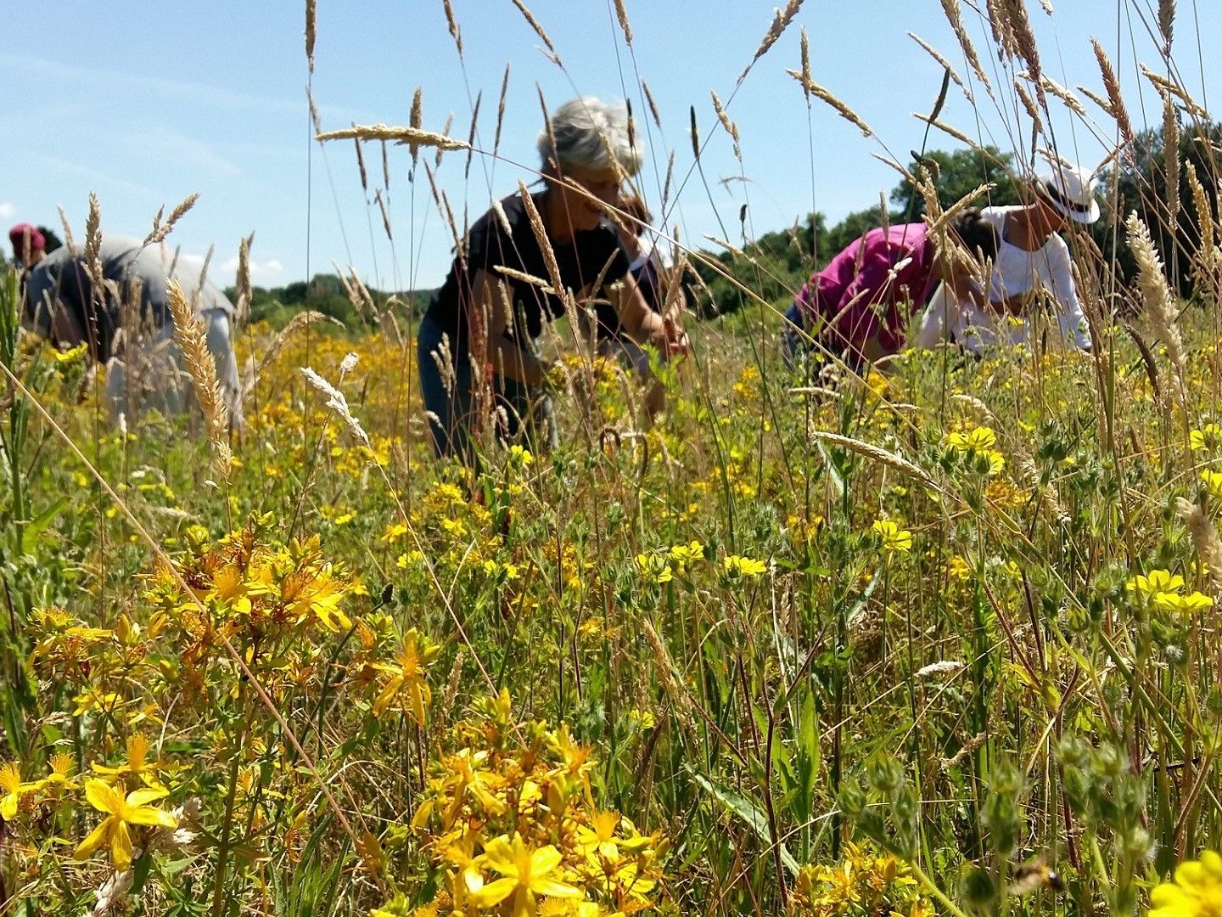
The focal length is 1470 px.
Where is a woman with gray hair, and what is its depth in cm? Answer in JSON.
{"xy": [512, 291], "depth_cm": 437.3}
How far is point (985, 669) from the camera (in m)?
2.728
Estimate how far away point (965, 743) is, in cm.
268.0
